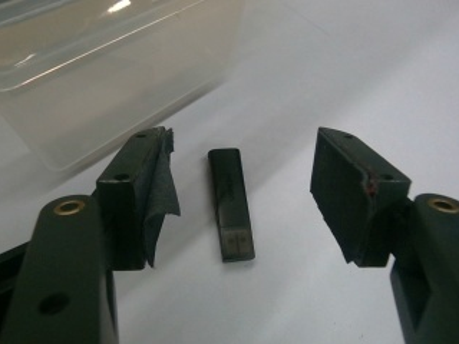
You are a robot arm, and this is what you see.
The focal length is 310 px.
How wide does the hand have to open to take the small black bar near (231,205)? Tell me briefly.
Looks like 1.8 cm.
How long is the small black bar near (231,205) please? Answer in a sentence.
I make the small black bar near (231,205) about 6.0 cm.
